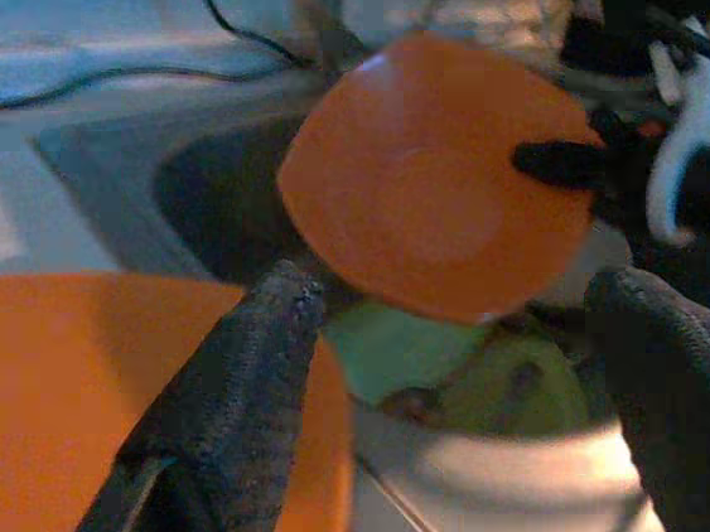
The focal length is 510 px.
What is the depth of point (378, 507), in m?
0.174
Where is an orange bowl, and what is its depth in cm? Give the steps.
Position in the image: (429, 189)
Endpoints: (323, 99), (569, 261)
Size in the image = sqrt((569 - 323)^2 + (261 - 99)^2) = 295 px
Actual size ≈ 17.5 cm
Depth = focal length * actual size / size in the image = 510 * 17.5 / 295 = 30.3 cm
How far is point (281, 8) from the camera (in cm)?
48.6
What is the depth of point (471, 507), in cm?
17.9
